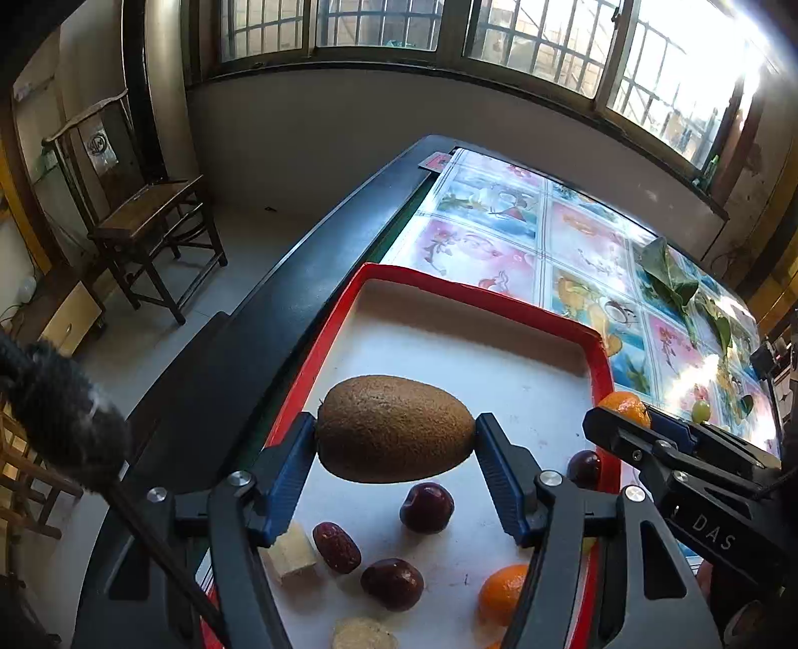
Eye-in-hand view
Input: Please tell me the depth of the red-rimmed white tray as seen from the camera.
Output: 0.217 m
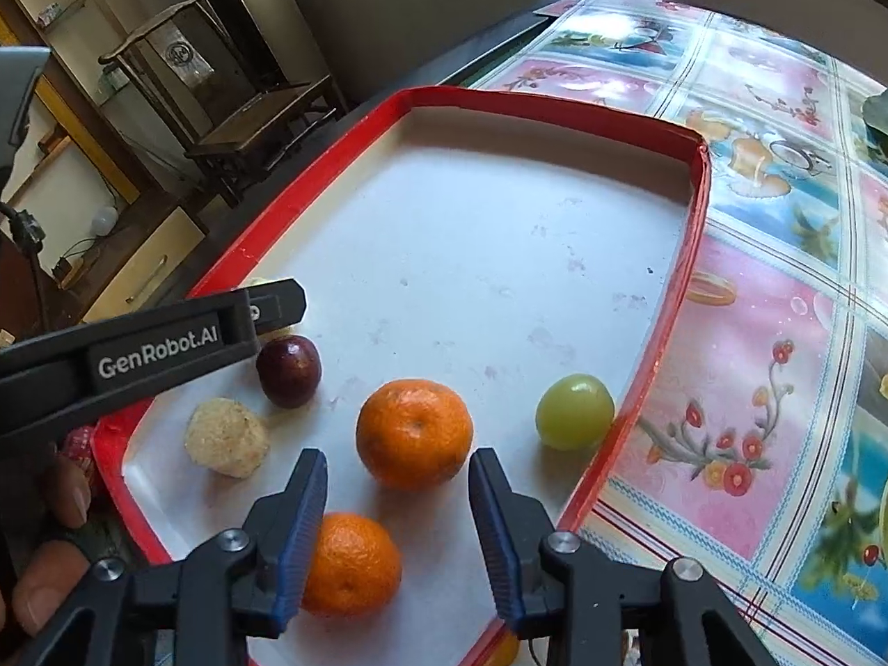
Input: Please tell me the depth of the grape seen at <575, 412> as seen from the camera.
Output: 0.120 m
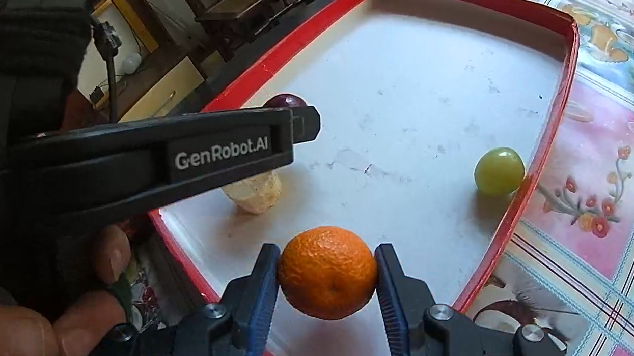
Input: Please tell me the depth of the orange seen at <327, 267> as seen from the camera.
Output: 0.102 m
